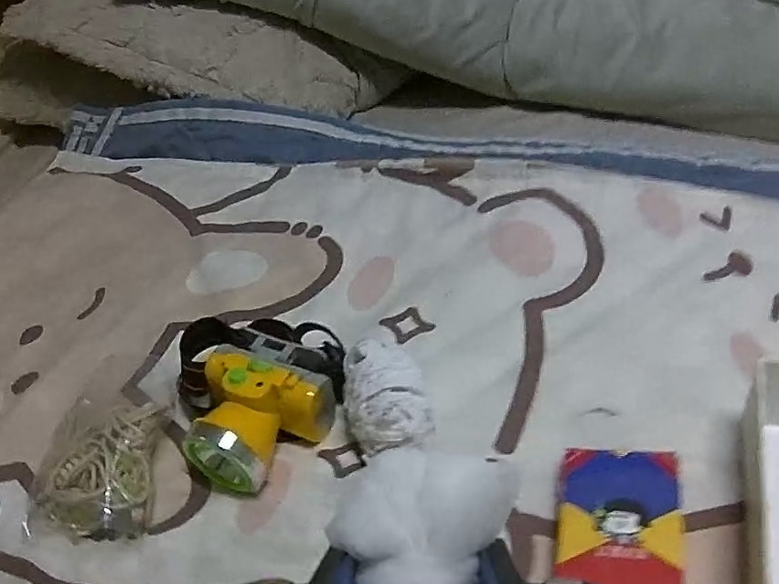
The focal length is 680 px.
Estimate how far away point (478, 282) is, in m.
0.44
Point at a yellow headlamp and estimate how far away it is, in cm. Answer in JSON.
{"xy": [258, 412], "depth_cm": 36.2}
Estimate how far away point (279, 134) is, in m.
0.57
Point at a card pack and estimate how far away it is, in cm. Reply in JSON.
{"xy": [624, 531], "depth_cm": 30.4}
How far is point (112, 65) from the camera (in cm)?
57.0
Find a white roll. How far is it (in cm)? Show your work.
Pixel: (390, 397)
Edge pixels: (343, 406), (424, 384)
Size in pixels = √((424 - 343)² + (406 - 384)²) = 84 px
True size ≈ 4.5 cm
Distance from the camera = focal length × true size / size in pixels = 680 × 4.5 / 84 = 36.4 cm
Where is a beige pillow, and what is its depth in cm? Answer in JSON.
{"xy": [171, 45], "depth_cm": 57.0}
